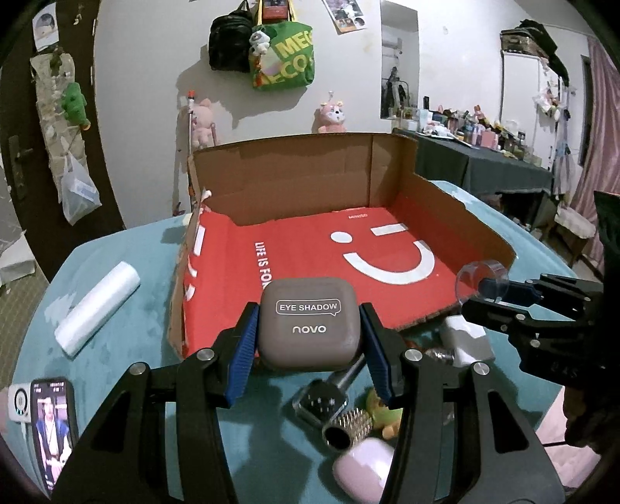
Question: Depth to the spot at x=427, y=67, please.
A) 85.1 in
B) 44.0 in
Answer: B) 44.0 in

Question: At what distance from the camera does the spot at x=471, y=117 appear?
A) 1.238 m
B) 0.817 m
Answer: A) 1.238 m

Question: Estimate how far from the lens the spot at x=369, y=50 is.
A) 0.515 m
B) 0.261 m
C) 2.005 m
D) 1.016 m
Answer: D) 1.016 m

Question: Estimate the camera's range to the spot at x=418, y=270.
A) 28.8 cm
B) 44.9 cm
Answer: A) 28.8 cm

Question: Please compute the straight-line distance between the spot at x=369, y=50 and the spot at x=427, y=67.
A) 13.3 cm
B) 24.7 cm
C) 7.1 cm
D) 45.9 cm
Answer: D) 45.9 cm

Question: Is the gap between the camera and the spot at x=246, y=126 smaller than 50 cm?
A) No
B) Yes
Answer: A) No

